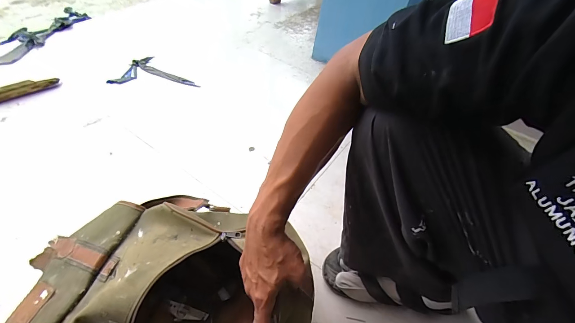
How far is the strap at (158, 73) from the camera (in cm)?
99.4
